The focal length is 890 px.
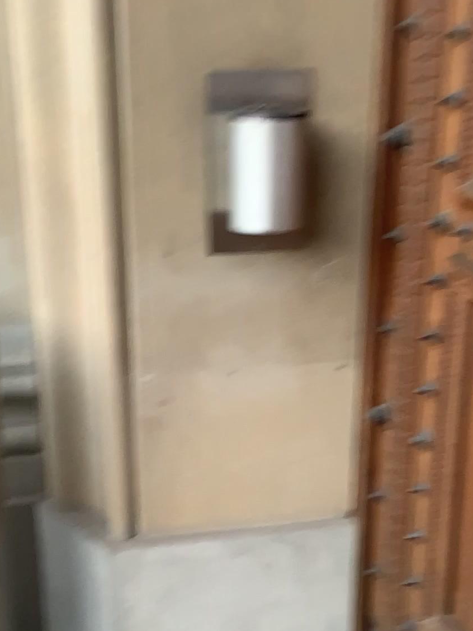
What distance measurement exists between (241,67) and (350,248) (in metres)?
0.42

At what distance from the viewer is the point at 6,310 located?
2116 millimetres

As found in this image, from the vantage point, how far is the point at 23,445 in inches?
82.6

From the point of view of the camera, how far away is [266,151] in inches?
63.1

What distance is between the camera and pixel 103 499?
1.95 m

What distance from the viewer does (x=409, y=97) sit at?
164 centimetres

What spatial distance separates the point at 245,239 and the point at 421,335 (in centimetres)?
40

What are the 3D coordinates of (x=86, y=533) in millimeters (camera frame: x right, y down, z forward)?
(-342, 496, 2007)

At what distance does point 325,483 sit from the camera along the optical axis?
2.01 m

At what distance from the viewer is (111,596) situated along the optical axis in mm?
1951

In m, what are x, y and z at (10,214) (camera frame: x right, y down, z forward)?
(-0.52, -0.23, 2.06)

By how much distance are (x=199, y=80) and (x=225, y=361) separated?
0.57 meters

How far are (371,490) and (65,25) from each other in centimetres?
115

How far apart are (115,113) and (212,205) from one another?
250 millimetres

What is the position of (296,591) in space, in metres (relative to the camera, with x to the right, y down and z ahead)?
(0.14, 0.64, 2.05)

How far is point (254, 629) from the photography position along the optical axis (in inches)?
80.8

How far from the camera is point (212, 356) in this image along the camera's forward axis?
187cm
